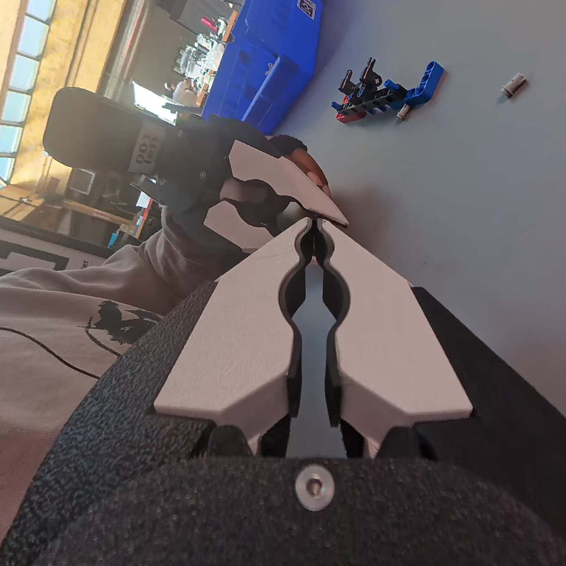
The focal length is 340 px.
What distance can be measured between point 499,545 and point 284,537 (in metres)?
0.028

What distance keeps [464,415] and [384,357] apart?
0.019m

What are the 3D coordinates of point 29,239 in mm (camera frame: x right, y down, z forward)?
(-518, -97, 752)

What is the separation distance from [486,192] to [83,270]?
459 mm

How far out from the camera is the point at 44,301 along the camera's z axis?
1.172 feet

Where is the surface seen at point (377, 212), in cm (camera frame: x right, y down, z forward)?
(6.3, -4.7, 21.2)

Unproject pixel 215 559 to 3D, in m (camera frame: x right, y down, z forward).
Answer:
(-0.008, 0.035, 0.047)

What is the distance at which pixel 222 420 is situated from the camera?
0.220ft

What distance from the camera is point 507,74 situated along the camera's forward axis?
146 millimetres

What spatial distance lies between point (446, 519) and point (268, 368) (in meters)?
0.040

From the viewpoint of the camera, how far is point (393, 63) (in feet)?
0.812

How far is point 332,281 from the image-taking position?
10.1 centimetres

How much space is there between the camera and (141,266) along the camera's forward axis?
17.76 inches

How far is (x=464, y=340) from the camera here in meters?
0.076

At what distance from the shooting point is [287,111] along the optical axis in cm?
48.3

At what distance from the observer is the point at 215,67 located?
94.03 inches
